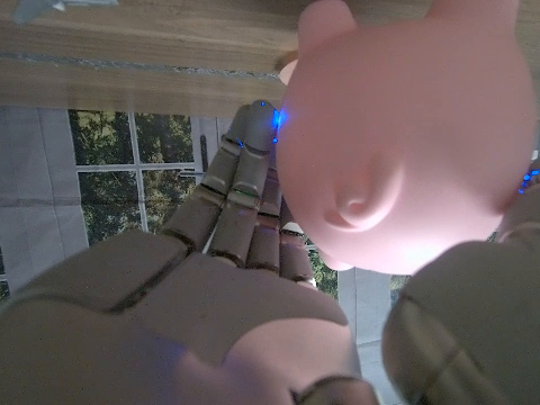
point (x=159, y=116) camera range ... 22.3 inches.
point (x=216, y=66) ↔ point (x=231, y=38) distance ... 2.7 inches.
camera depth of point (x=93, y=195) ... 22.6 inches.
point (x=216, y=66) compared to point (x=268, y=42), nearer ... Point (x=268, y=42).
